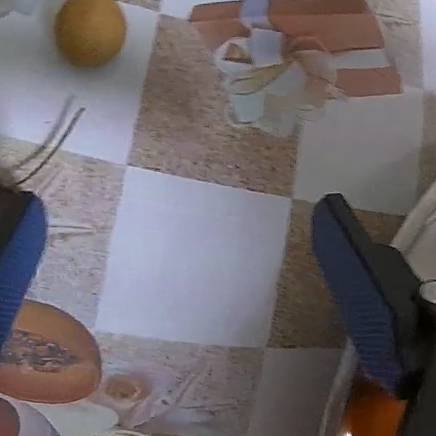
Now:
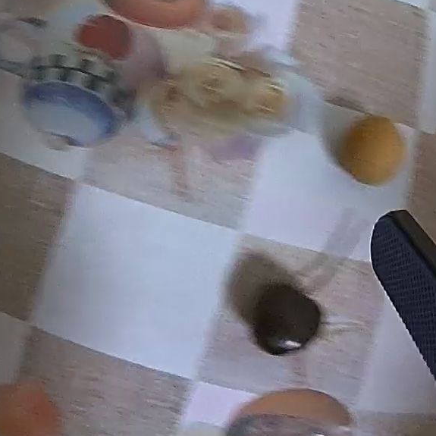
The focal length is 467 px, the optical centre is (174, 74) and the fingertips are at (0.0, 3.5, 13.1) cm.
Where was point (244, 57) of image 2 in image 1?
out of view
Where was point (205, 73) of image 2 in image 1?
out of view
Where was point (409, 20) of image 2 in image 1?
out of view
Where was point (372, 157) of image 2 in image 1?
[79, 33]
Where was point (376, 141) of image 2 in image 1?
[83, 16]
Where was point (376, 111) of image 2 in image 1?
out of view
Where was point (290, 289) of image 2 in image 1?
out of view
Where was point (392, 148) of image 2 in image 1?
[107, 25]
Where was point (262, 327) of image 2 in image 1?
out of view
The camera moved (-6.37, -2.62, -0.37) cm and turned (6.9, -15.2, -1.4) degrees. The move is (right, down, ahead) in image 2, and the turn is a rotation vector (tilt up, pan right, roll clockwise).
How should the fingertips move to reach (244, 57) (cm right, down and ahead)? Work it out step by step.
In image 1: out of view, so can't triangulate
Estimated depth ≈ 19.9 cm
Right of the camera = (x - centre x) * depth / focal length = (244 - 174) * 19.9 / 467 = 3.0 cm
Down from the camera = (y - centre y) * depth / focal length = (57 - 74) * 19.9 / 467 = -0.7 cm
Offset = (right, down, depth) - fingertips = (3.0, -0.7, 19.9) - (0.0, 3.5, 13.1) = (3.0, -4.2, 6.8) cm
Between the fingers? no
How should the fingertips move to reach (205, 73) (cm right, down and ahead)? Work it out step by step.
In image 1: out of view, so can't triangulate
Estimated depth ≈ 19.7 cm
Right of the camera = (x - centre x) * depth / focal length = (205 - 174) * 19.7 / 467 = 1.3 cm
Down from the camera = (y - centre y) * depth / focal length = (73 - 74) * 19.7 / 467 = 0.0 cm
Offset = (right, down, depth) - fingertips = (1.3, 0.0, 19.7) - (0.0, 3.5, 13.1) = (1.3, -3.5, 6.6) cm
Between the fingers? no
